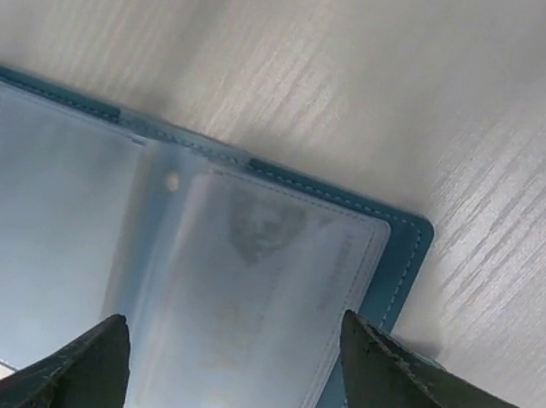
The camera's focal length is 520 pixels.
In the approach direction, what's the distance between the fingertips and the card holder at column 232, row 259?
Answer: About 2.3 cm
